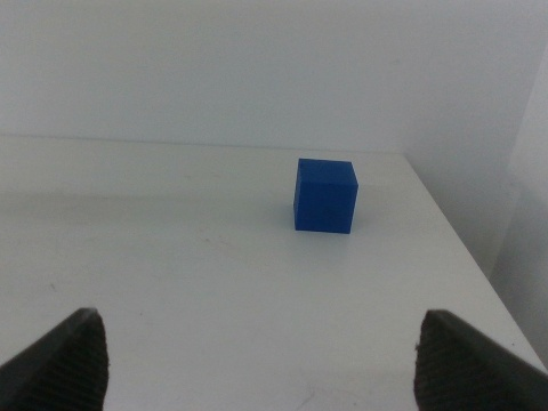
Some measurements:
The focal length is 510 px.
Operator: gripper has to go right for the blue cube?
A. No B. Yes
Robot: B. Yes
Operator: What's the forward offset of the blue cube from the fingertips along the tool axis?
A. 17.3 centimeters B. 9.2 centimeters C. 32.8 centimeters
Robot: C. 32.8 centimeters
